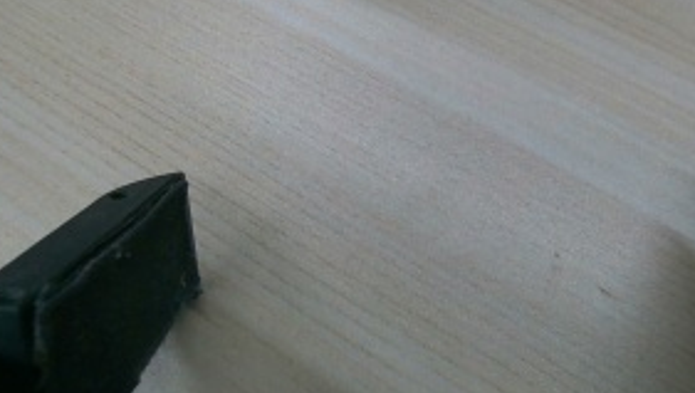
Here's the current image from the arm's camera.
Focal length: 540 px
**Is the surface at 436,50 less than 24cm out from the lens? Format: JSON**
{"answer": true}

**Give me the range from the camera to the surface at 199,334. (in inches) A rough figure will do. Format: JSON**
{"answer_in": 4}

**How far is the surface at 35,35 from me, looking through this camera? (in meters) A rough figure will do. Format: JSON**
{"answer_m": 0.13}

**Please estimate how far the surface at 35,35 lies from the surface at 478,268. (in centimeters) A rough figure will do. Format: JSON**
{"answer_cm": 11}

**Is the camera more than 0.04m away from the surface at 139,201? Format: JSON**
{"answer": true}

